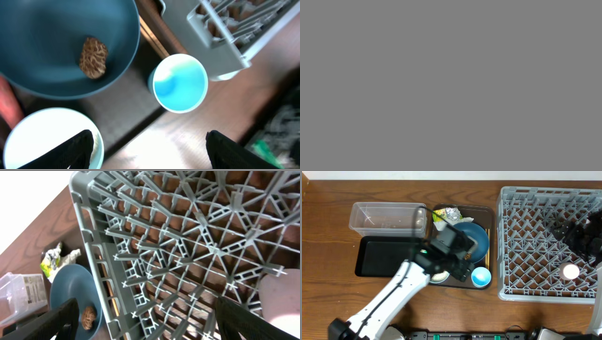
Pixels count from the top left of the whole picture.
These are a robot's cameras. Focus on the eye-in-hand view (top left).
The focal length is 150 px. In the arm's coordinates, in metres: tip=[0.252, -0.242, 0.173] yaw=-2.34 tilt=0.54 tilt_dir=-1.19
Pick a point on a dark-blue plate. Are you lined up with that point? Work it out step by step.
Dark-blue plate: at (46, 37)
Where the gripper would land: (126, 107)
Error right in the picture: about -0.125 m
Error up in the picture: about 0.111 m
Picture right, in the arm's axes = (cos(yaw), sin(yaw)) = (cos(-2.34), sin(-2.34)) = (-0.696, -0.718)
Picture up, in the arm's axes = (-sin(yaw), cos(yaw)) = (0.718, -0.696)
Move = error right * picture right + error up * picture up = -0.125 * (-0.696, -0.718) + 0.111 * (0.718, -0.696) = (0.167, 0.012) m
Target = tip + move = (0.252, -0.242) + (0.167, 0.012) = (0.419, -0.230) m
Distance to move = sqrt(0.167^2 + 0.012^2) = 0.167 m
Lined up (within 0.02 m)? 0.167 >= 0.02, so no
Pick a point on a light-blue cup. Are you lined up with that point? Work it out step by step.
Light-blue cup: at (180, 83)
Where the gripper would land: (126, 107)
Error right in the picture: about 0.091 m
Error up in the picture: about 0.042 m
Picture right, in the arm's axes = (cos(yaw), sin(yaw)) = (cos(-2.34), sin(-2.34)) = (-0.696, -0.718)
Picture up, in the arm's axes = (-sin(yaw), cos(yaw)) = (0.718, -0.696)
Move = error right * picture right + error up * picture up = 0.091 * (-0.696, -0.718) + 0.042 * (0.718, -0.696) = (-0.033, -0.095) m
Target = tip + move = (0.252, -0.242) + (-0.033, -0.095) = (0.219, -0.337) m
Distance to move = sqrt((-0.033)^2 + (-0.095)^2) = 0.101 m
Lined up (within 0.02 m)? 0.101 >= 0.02, so no
